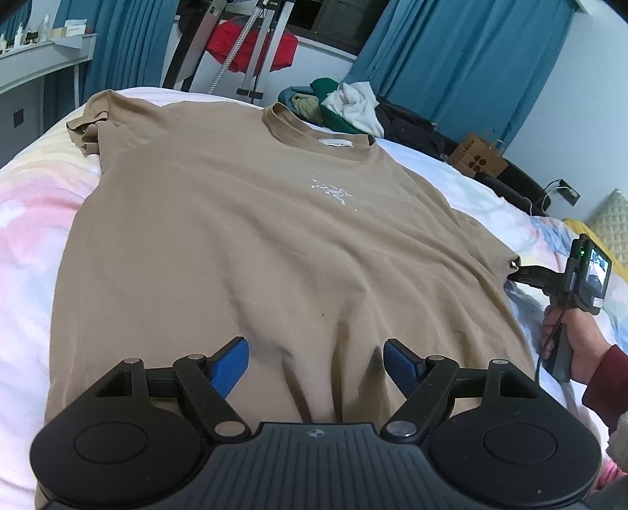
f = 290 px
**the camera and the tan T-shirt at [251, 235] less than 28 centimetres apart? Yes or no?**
Yes.

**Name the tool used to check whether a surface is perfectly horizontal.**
A spirit level

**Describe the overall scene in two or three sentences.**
A tan T-shirt is spread out on a bed with pastel-coloured bedding, and a black gripper with blue pads reaches in from the bottom of the view. On the right, a person's hand holds a black handheld device with a small screen next to the shirt. Blue curtains, a pile of clothes and a metal frame are in the background.

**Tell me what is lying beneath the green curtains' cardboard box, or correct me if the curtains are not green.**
The curtains are blue, not green.

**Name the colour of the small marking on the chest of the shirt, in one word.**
White

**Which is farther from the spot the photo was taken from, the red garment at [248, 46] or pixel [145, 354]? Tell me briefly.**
The red garment at [248, 46].

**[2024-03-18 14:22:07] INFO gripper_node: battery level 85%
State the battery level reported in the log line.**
85%

